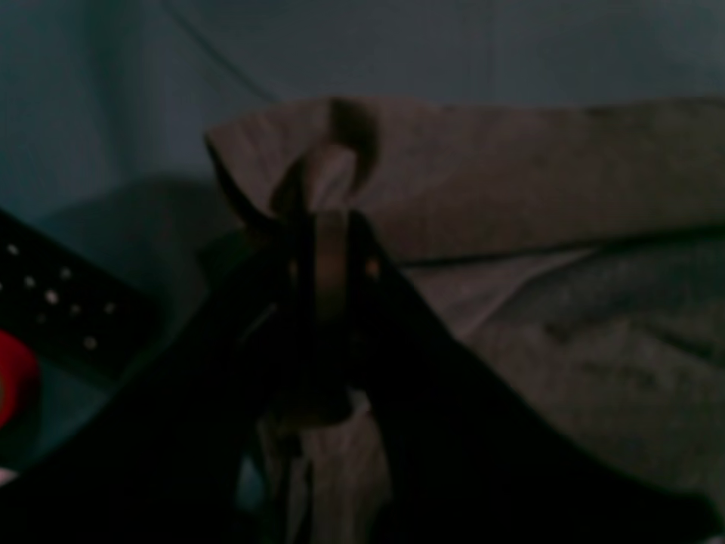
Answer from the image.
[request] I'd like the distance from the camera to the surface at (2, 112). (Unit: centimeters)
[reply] 16.5
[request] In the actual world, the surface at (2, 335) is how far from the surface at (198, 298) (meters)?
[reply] 0.095
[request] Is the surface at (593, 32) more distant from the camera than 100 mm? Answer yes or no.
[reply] yes
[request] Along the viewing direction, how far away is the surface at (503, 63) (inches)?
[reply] 6.5
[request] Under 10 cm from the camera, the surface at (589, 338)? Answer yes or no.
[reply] no
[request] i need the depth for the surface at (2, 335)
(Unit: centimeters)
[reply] 17.3
